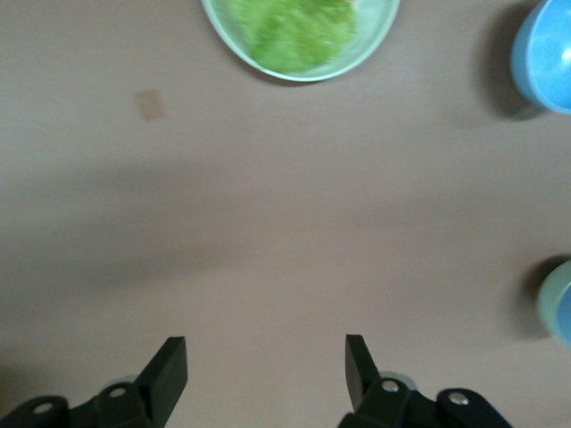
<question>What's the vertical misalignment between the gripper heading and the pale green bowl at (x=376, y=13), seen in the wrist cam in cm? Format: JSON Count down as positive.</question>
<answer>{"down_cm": -25.9}</answer>
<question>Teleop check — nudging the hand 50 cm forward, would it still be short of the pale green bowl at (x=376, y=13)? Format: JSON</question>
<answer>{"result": false}</answer>
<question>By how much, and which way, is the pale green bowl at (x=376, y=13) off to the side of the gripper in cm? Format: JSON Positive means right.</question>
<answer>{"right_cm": 10.3}</answer>
